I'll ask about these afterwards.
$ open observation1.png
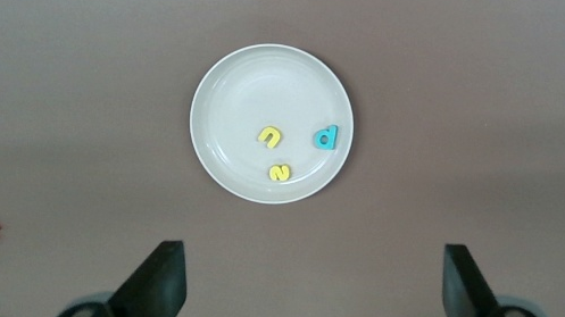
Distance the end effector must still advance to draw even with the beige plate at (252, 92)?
About 38.7 centimetres, forward only.
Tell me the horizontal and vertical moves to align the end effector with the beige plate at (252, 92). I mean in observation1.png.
Move 10.2 centimetres left and 1.7 centimetres up.
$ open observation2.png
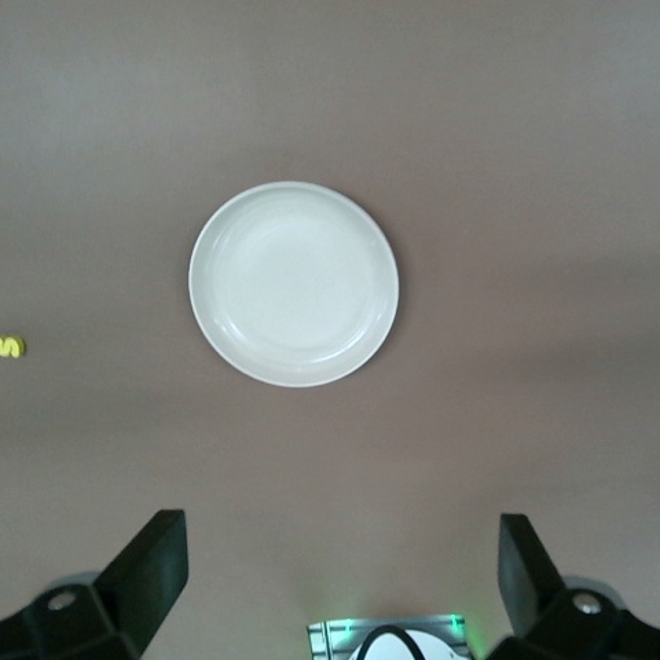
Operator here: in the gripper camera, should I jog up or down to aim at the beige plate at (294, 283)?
Move up in the image.
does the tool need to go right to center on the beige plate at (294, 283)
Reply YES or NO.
NO
